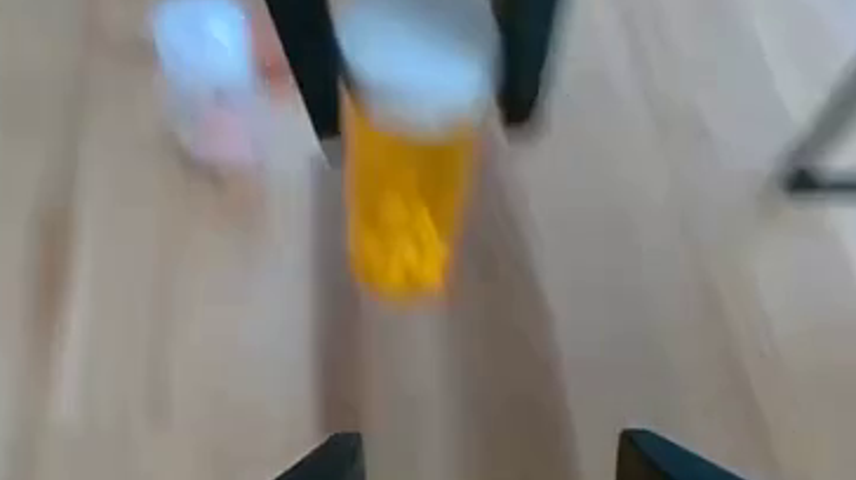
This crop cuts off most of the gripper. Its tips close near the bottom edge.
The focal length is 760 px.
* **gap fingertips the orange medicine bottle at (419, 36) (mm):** 70
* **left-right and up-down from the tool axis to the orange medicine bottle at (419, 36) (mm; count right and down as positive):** [-13, -57]
